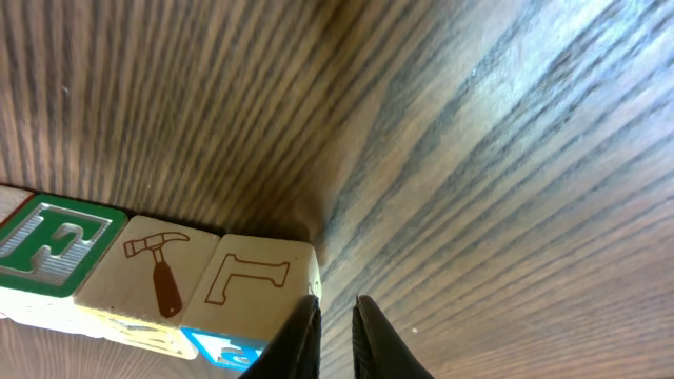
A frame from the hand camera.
1. To center the red drawing seen at [170, 301] on the gripper's axis, what sideways and vertical motion is required? Give it in inches.
1.8 inches to the left, then 0.1 inches up
2. Camera-to-red drawing seen at [170, 301] range? Give it in inches.
3.7 inches
